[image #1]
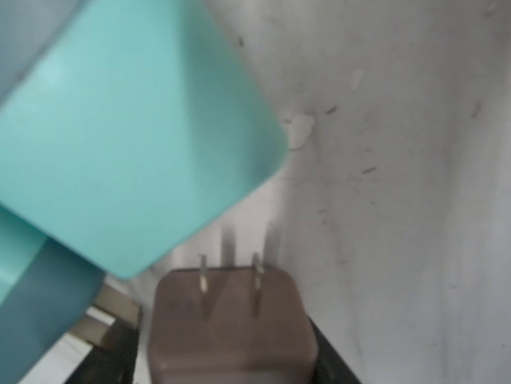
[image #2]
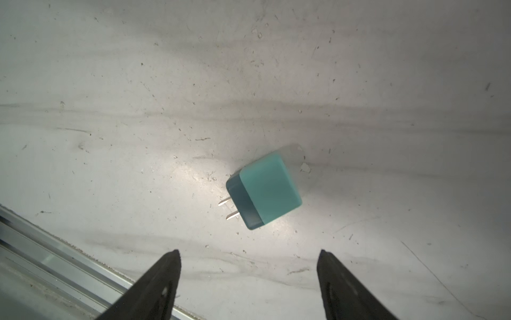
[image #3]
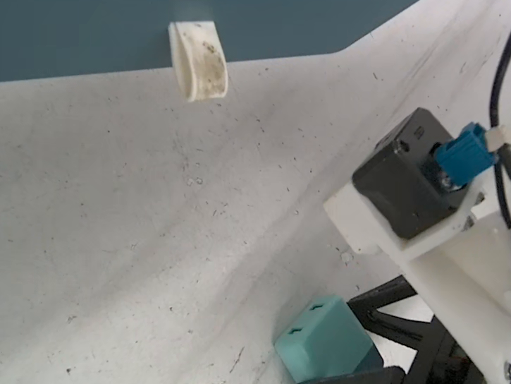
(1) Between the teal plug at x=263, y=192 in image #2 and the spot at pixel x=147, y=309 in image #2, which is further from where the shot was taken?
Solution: the teal plug at x=263, y=192 in image #2
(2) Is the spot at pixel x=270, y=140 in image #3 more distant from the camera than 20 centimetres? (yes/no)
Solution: yes
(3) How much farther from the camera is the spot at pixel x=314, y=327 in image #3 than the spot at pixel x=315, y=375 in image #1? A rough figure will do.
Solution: 17 centimetres
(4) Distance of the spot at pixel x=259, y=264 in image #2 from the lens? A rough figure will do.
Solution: approximately 17 centimetres
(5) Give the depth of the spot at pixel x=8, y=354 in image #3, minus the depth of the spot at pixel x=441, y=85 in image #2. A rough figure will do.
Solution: 7 centimetres
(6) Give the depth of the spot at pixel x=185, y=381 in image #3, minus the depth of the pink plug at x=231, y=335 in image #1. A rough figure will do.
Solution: 16 centimetres
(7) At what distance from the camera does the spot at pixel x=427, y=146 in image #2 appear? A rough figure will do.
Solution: approximately 13 centimetres
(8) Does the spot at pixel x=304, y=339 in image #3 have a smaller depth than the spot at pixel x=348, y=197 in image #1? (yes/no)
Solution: no
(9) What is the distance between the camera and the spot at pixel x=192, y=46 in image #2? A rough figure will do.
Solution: approximately 14 centimetres
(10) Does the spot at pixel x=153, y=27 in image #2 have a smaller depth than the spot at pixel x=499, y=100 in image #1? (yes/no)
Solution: no
